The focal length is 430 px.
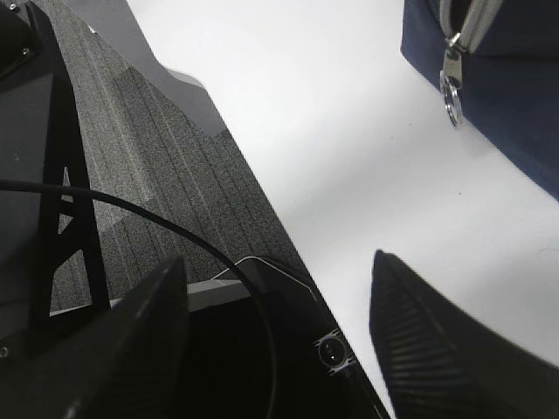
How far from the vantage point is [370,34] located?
319 millimetres

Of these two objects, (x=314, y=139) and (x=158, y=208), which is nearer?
(x=314, y=139)

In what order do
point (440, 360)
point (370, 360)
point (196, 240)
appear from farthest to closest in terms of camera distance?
point (196, 240) → point (370, 360) → point (440, 360)

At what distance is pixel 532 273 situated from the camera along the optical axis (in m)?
0.232

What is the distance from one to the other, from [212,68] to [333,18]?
103mm

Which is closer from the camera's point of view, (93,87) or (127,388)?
(127,388)

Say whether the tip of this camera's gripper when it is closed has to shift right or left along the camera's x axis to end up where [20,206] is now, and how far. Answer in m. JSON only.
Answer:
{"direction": "left", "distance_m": 0.214}

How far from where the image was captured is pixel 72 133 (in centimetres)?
41.0

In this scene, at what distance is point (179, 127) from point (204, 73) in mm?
971

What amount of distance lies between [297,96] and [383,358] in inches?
9.41

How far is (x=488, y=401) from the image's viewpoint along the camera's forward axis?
2.31 inches

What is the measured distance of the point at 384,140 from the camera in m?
0.288

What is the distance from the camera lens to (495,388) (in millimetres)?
62

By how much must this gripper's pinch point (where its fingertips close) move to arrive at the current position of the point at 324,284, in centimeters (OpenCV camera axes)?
(2.8, 3.0, 14.3)

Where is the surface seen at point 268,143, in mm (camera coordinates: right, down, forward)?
(-9, -36, 309)

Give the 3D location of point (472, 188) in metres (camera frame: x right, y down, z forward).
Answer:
(0.115, -0.003, 0.261)

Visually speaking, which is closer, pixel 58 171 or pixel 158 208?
pixel 58 171

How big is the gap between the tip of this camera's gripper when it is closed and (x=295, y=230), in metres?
0.160

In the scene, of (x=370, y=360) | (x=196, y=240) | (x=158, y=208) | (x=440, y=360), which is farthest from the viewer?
(x=158, y=208)

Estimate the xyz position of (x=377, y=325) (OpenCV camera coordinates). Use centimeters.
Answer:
(2.5, 3.4, 11.1)

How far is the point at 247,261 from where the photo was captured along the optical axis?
101.5 centimetres

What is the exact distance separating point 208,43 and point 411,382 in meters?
0.332

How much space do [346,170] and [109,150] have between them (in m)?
1.218

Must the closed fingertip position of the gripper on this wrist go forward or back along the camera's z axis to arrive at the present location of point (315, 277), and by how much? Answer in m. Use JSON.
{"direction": "forward", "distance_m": 0.146}

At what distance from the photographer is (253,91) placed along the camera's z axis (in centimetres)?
33.0

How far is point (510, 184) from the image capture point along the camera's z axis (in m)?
0.254

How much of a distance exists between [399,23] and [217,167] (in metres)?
0.908
